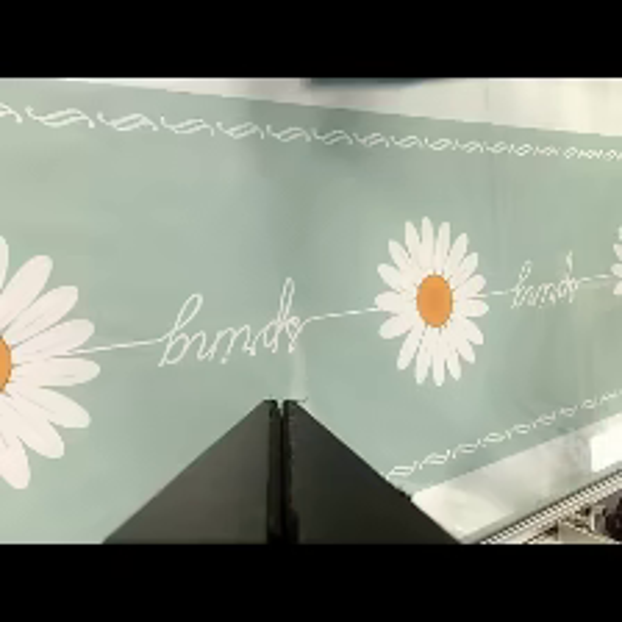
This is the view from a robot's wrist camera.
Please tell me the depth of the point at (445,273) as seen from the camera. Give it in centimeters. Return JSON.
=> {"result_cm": 49.0}
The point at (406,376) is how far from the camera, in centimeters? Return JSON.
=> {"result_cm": 46.3}
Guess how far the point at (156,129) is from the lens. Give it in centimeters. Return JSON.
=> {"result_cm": 35.3}
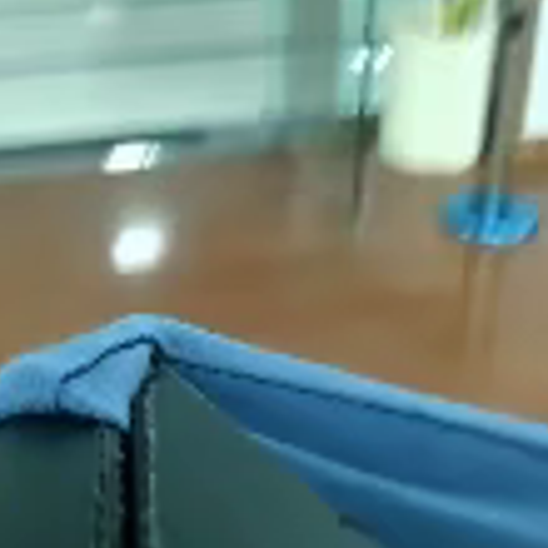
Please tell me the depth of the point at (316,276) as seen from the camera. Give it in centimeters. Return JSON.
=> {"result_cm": 133.5}
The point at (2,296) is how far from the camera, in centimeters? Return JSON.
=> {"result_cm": 127.9}
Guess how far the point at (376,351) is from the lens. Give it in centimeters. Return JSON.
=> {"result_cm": 122.2}
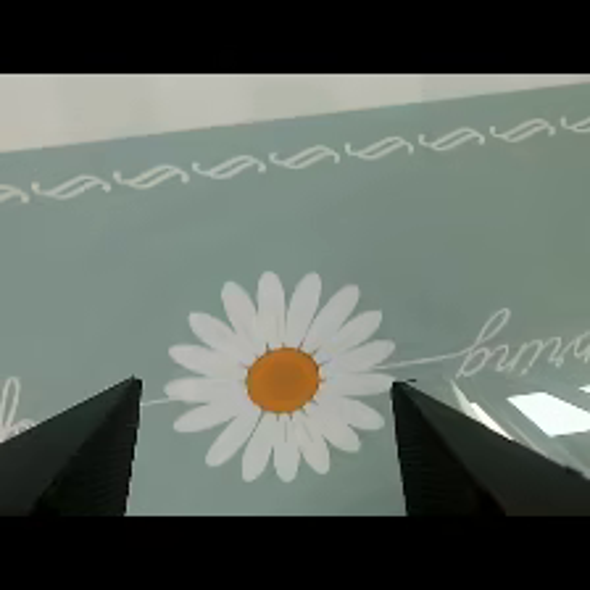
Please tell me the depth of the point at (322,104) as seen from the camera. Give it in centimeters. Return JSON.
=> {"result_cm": 28.0}
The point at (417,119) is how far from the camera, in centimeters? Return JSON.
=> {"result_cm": 29.0}
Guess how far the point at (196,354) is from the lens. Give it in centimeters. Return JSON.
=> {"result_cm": 31.2}
